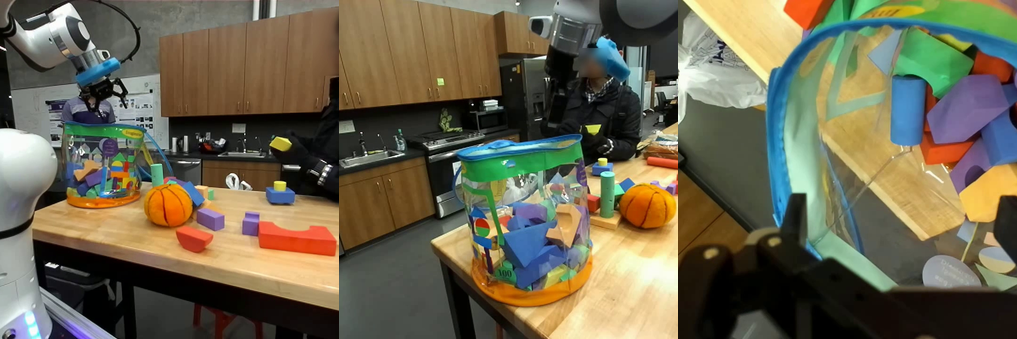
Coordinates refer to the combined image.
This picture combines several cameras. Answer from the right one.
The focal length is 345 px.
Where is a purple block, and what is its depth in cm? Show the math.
Position in the image: (968, 108)
Endpoints: (932, 134), (999, 82)
Apparent span = √((999 - 932)² + (134 - 82)²) = 85 px
Real span ≈ 8.4 cm
Depth = focal length · real span / apparent span = 345 · 8.4 / 85 = 34.1 cm
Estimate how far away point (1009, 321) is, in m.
0.084
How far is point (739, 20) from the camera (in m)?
0.528
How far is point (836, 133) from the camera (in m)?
0.559
